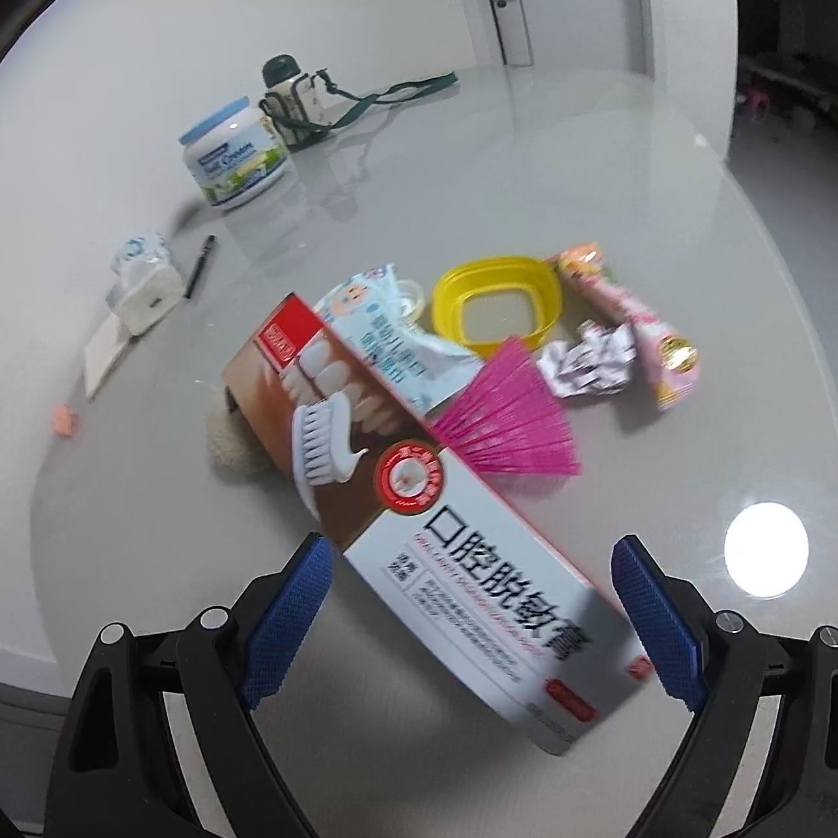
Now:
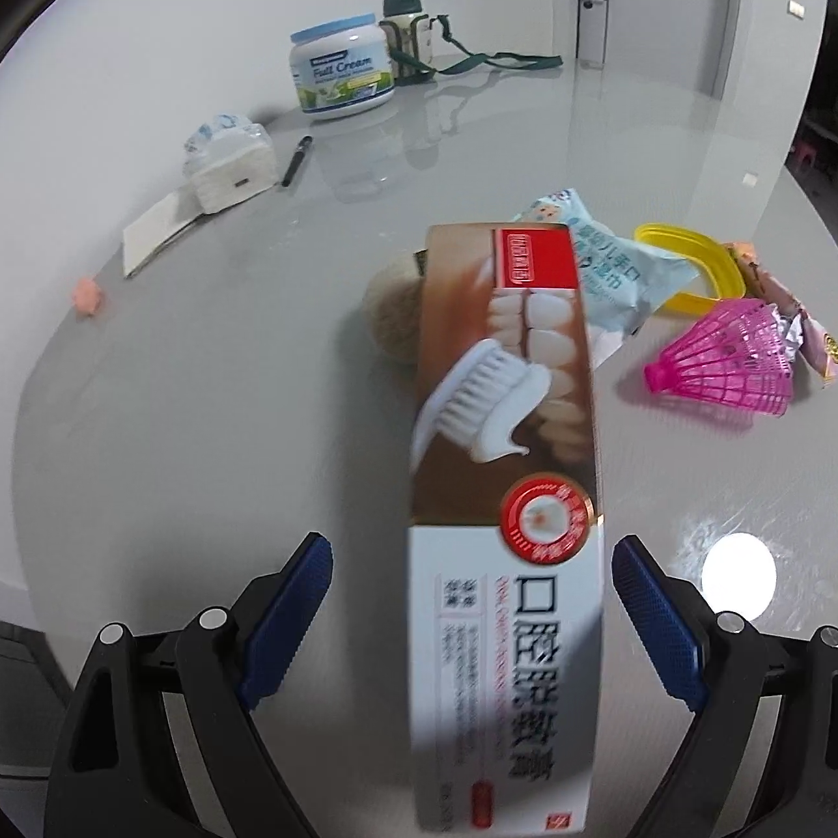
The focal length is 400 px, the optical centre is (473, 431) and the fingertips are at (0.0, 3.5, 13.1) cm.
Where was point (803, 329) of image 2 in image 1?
[634, 339]
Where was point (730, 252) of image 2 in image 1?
[554, 266]
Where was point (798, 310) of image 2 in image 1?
[626, 318]
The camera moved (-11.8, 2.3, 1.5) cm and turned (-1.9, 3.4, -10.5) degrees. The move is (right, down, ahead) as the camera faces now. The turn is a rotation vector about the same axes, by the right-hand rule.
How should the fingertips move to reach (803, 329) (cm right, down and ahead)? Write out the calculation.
In image 1: (634, 339)
Lens distortion: too large to triangulate
Depth by eye ≈ 16.8 cm
Right of the camera ≈ 19.2 cm
Down from the camera ≈ -6.0 cm
Offset = (right, down, depth) − fingertips = (19.2, -6.0, 16.8) − (0.0, 3.5, 13.1) = (19.2, -9.5, 3.7) cm
Would closing now pinch that exact spot? no
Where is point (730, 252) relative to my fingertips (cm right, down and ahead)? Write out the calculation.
In image 1: (554, 266)
Lens distortion: too large to triangulate
Depth by eye ≈ 20.9 cm
Right of the camera ≈ 17.3 cm
Down from the camera ≈ -12.1 cm
Offset = (right, down, depth) − fingertips = (17.3, -12.1, 20.9) − (0.0, 3.5, 13.1) = (17.3, -15.6, 7.8) cm
Would closing now pinch that exact spot? no
